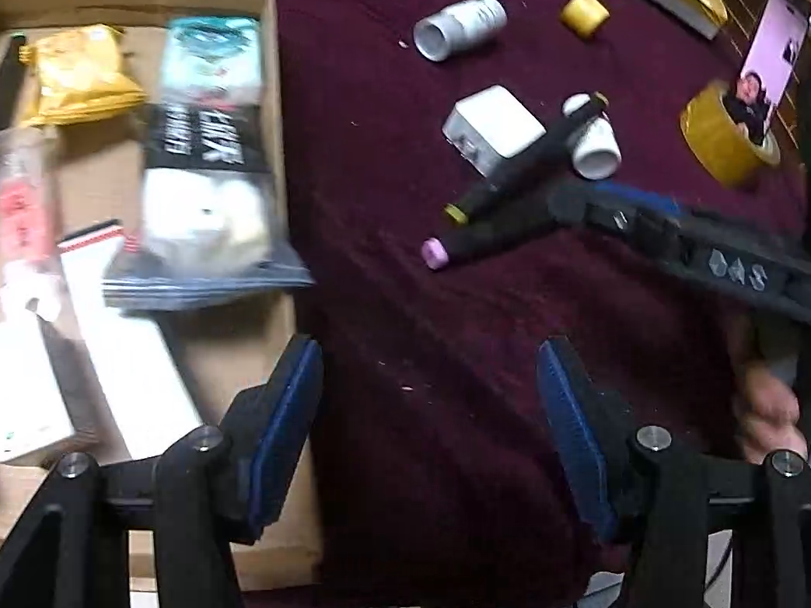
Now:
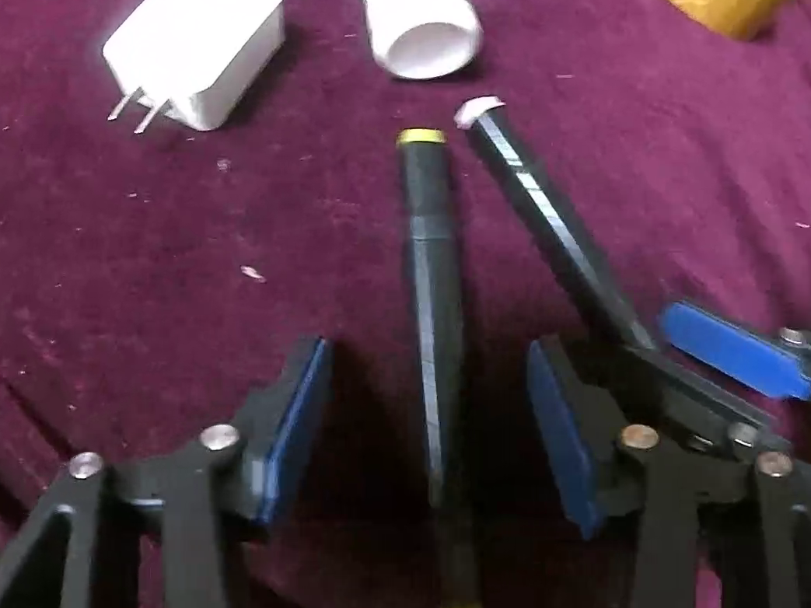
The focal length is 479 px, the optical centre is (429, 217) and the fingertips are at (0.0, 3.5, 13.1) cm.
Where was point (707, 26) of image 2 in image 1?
[717, 180]
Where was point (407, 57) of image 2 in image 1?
[586, 165]
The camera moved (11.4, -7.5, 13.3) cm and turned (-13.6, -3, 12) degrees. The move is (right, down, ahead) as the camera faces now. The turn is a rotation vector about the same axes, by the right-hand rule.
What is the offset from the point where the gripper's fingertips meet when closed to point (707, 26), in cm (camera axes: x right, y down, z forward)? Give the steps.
Match in image 1: (717, 180)
Lens distortion: too large to triangulate
Depth ≈ 23.0 cm
Right of the camera ≈ 16.3 cm
Down from the camera ≈ -11.2 cm
Offset = (right, down, depth) - fingertips = (16.3, -11.2, 23.0) - (0.0, 3.5, 13.1) = (16.3, -14.7, 9.9) cm
Is that point where the fingertips would close? no
